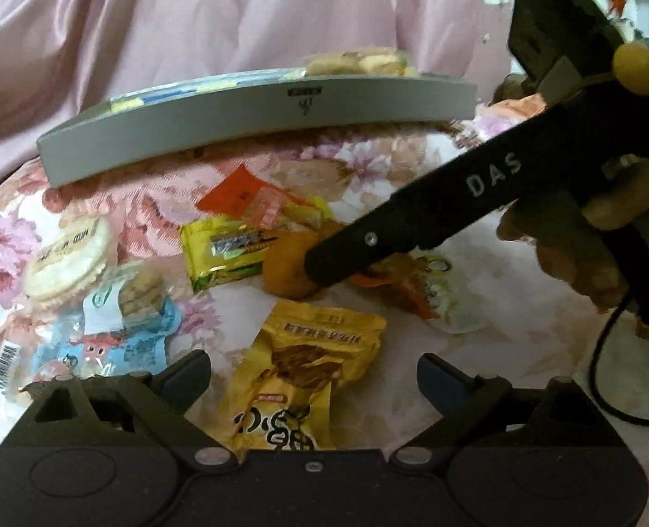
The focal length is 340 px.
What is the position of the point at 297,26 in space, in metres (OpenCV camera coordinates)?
(-0.041, -0.388, 0.462)

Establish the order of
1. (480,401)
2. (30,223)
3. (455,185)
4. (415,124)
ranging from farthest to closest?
(415,124), (30,223), (455,185), (480,401)

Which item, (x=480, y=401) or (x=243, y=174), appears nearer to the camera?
(x=480, y=401)

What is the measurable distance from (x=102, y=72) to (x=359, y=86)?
39.9cm

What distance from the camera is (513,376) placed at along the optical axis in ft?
0.50

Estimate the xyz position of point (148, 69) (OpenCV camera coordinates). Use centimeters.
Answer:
(-26.3, -29.7, 40.7)

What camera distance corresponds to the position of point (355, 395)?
0.485 feet

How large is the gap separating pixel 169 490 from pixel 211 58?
551mm

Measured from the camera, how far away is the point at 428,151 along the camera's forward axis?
279 mm

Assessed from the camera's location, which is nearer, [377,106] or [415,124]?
[377,106]

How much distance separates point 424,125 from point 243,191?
182 mm

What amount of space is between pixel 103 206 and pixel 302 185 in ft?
0.49

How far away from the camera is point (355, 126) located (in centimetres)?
25.6

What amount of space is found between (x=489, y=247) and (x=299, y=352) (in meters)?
0.17

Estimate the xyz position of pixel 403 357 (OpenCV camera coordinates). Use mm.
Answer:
(40, 47, 164)

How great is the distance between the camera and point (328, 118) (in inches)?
8.83

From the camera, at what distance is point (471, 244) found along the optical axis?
243 millimetres

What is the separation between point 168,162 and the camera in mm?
216

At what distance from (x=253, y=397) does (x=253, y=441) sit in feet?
0.07

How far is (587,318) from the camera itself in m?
0.18

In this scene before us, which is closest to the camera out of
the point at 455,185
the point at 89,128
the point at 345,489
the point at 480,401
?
the point at 345,489

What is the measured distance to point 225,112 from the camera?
19.4cm

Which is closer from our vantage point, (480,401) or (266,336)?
(480,401)
